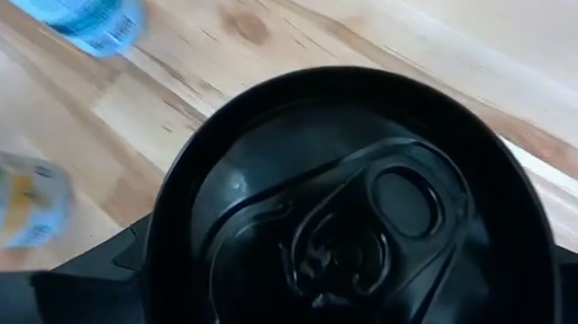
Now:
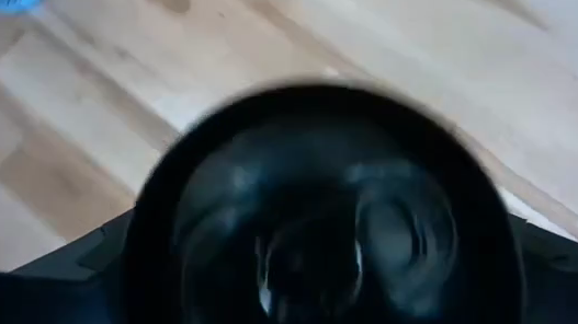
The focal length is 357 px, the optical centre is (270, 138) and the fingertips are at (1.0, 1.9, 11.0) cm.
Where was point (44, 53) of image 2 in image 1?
[136, 90]
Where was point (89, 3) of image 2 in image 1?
[174, 42]
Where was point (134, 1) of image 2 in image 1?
[214, 36]
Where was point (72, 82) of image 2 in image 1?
[161, 115]
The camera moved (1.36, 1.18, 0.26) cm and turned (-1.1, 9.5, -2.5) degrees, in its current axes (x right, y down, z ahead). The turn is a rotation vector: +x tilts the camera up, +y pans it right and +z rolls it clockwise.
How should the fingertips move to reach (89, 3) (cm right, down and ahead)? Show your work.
In image 1: (174, 42)
Lens distortion: small, but the shift is too small to rely on once the turn is undone
Depth ≈ 22.9 cm
Right of the camera ≈ -11.7 cm
Down from the camera ≈ -8.8 cm
From the fingertips = (right, down, depth) − fingertips = (-11.7, -8.8, 22.9) − (1.0, 1.9, 11.0) = (-12.7, -10.7, 11.9) cm
Would closing now pinch that exact spot? no
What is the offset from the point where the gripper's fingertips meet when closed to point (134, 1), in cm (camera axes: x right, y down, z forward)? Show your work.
In image 1: (214, 36)
Lens distortion: small
Without the rotation = (214, 36) rotated by (1.1, -9.5, 2.5) degrees = (156, 20)
Shift in x = 156 − 134 = 22 px
Pixels from centre = 156 − 270 = -114 px
Depth = (focal length × move right − pixels from centre × move ahead) / shift = (357 × 1.36 − (-114) × 0.26) / 22 = (485.52 − (-29.64)) / 22 = 515.16 / 22 = 23.4 cm
Right of the camera = (x − centre x) × depth / focal length = (134 − 270) × 23.4 / 357 = -8.9 cm
Down from the camera = (y − centre y) × depth / focal length = (1 − 138) × 23.4 / 357 = -9.0 cm
From the fingertips = (right, down, depth) − fingertips = (-8.9, -9.0, 23.4) − (1.0, 1.9, 11.0) = (-9.9, -10.9, 12.4) cm
Would closing now pinch that exact spot? no
